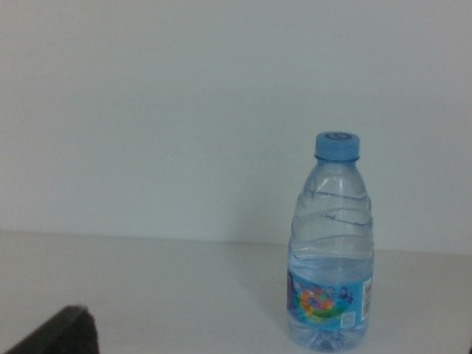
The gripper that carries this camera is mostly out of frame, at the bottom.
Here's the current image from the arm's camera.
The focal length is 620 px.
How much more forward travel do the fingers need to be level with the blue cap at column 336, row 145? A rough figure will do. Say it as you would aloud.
thirty-two centimetres
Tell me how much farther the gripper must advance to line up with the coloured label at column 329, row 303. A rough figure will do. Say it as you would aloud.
thirty centimetres
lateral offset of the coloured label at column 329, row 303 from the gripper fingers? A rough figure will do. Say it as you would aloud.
right: five centimetres
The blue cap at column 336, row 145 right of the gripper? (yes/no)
yes
